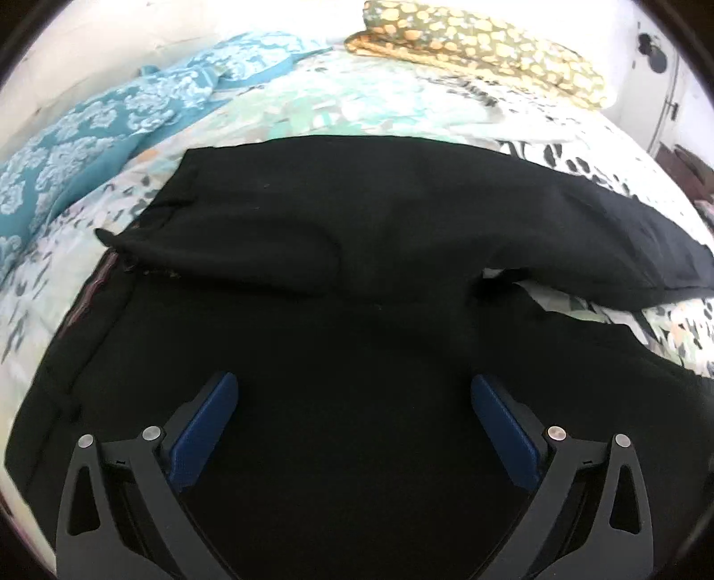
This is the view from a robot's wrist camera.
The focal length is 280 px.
Input: Estimate the distance between the camera and pixel (248, 271).
[A] 11.4 cm
[B] 6.8 cm
Output: [A] 11.4 cm
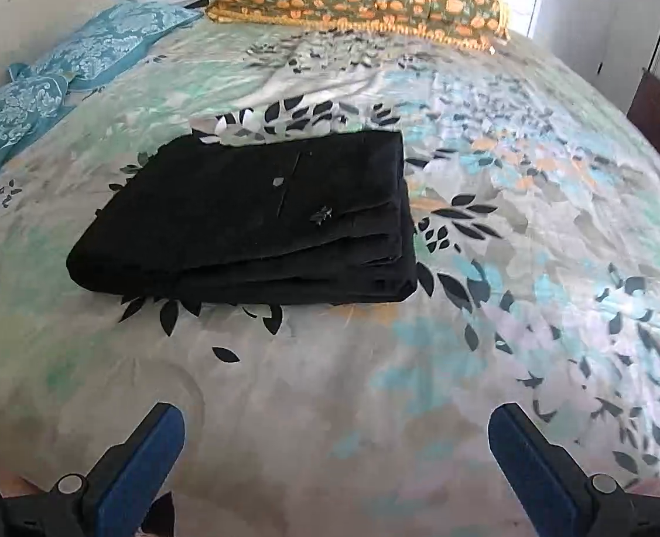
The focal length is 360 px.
Input: Estimate the distance between the camera and pixel (545, 44).
[A] 206.0 cm
[B] 98.5 cm
Output: [A] 206.0 cm
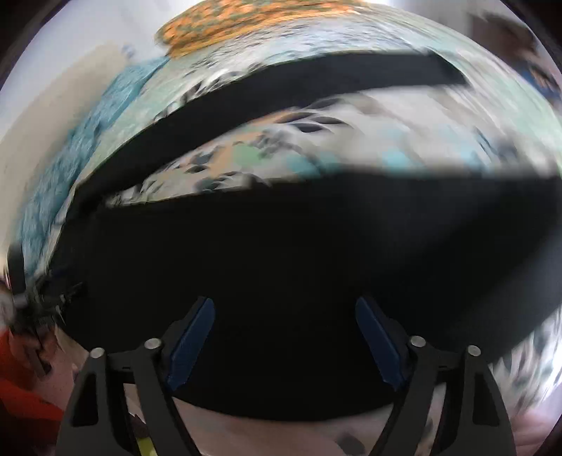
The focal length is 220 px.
Input: Estimate the distance between the camera and the bedspread at (316, 147).
[A] 11.0 cm
[B] 18.1 cm
[C] 6.6 cm
Output: [B] 18.1 cm
